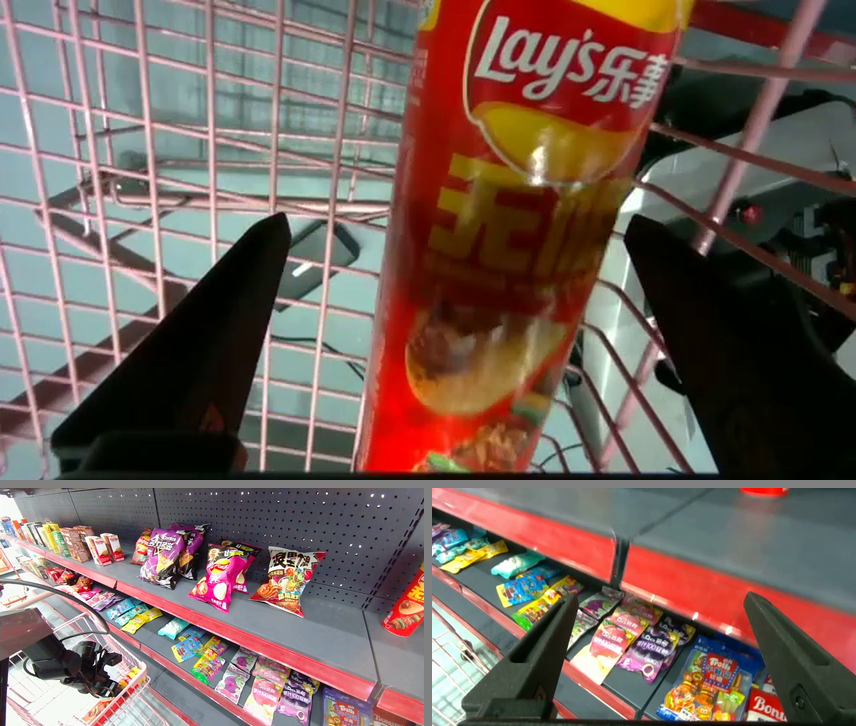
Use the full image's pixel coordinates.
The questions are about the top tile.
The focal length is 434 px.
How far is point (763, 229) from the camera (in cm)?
64.3
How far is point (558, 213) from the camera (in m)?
0.101
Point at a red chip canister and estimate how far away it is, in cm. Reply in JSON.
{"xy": [522, 241], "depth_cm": 10.4}
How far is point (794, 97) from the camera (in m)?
0.585
